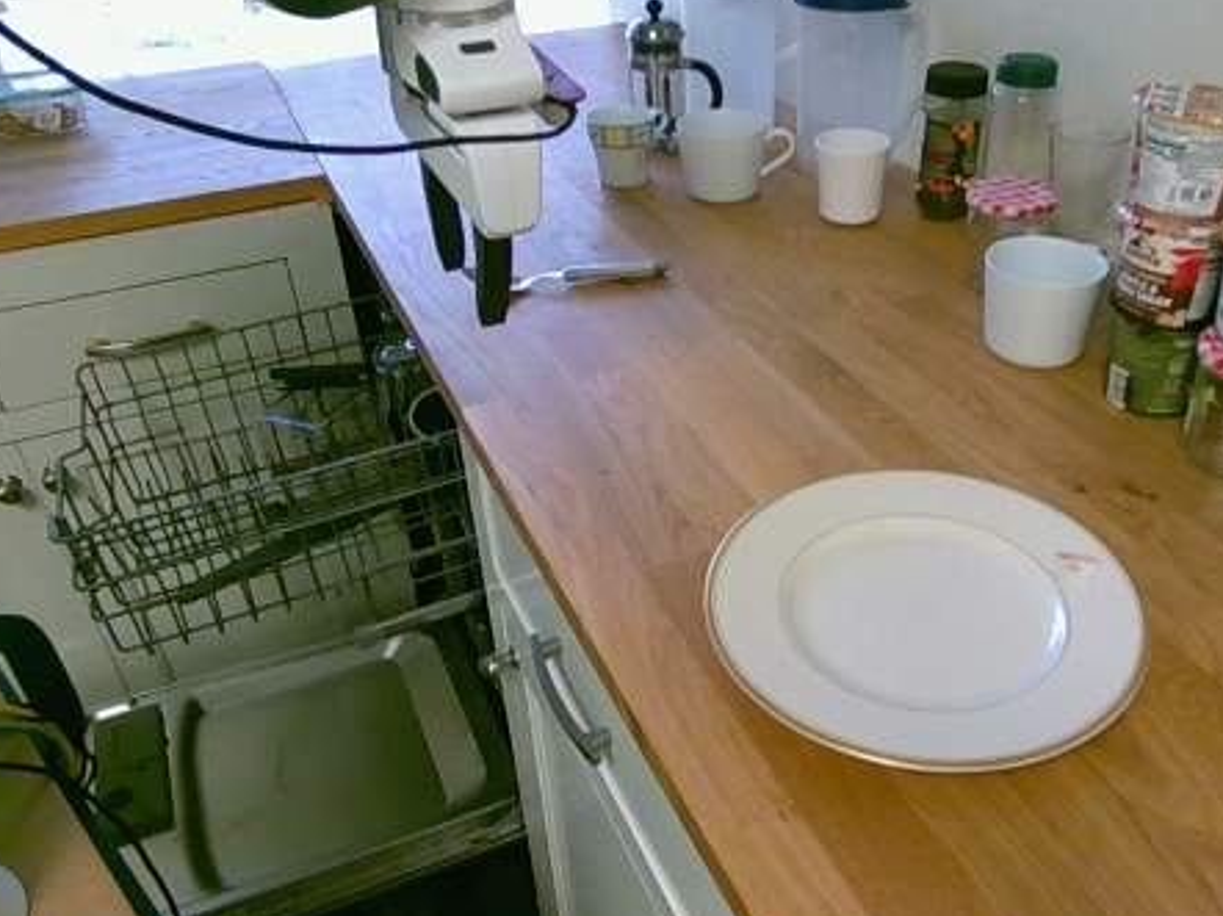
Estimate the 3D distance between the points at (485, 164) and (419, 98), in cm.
8.4
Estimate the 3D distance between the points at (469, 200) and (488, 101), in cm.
7.5
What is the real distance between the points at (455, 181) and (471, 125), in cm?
7.0
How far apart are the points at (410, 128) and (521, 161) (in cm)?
15.4
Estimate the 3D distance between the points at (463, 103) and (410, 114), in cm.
14.6
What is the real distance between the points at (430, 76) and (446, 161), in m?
0.080
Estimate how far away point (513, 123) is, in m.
0.643
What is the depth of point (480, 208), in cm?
65.6
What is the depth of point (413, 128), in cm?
74.9
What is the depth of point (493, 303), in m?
0.751
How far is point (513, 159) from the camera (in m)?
0.647
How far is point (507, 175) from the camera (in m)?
0.649
